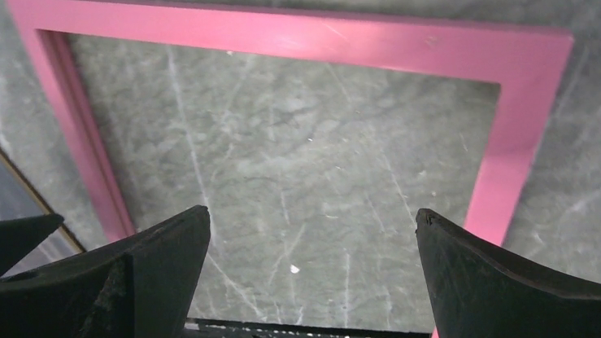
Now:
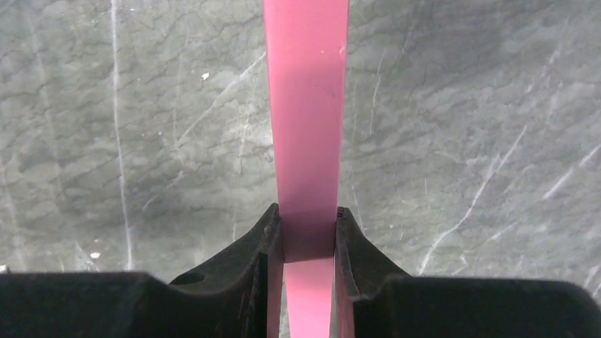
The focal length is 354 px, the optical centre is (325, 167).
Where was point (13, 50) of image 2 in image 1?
[113, 57]
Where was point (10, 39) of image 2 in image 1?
[110, 49]
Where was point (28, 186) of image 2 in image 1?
[140, 164]
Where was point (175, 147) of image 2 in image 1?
[222, 121]
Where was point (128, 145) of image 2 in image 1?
[191, 123]
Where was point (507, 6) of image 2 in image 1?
out of view
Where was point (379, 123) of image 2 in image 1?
[392, 73]
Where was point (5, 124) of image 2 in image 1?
[119, 115]
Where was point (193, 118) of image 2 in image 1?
[230, 93]
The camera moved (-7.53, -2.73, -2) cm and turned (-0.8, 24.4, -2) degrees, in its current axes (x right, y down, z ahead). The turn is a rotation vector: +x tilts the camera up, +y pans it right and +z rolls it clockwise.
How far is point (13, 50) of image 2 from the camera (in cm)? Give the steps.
Same point in image 1: (113, 57)
Lens distortion: small
With the camera's turn undone = (113, 57) rotated by (0.8, -24.4, 2) degrees = (-182, -20)
Disparity in x = -182 − 13 = -195 px
Pixels from centre = -182 − 325 = -507 px
Depth = (focal length × move right − pixels from centre × move ahead) / disparity = (354 × (-7.53) − (-507) × (-2)) / (-195) = (-2665.62 − 1014) / (-195) = -3679.62 / (-195) = 18.9 cm
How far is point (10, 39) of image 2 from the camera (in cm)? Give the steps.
Same point in image 1: (110, 49)
Lens distortion: small
With the camera's turn undone = (110, 49) rotated by (0.8, -24.4, 2) degrees = (-188, -34)
Disparity in x = -188 − 10 = -198 px
Pixels from centre = -188 − 325 = -513 px
Depth = (focal length × move right − pixels from centre × move ahead) / disparity = (354 × (-7.53) − (-513) × (-2)) / (-198) = (-2665.62 − 1026) / (-198) = -3691.62 / (-198) = 18.6 cm
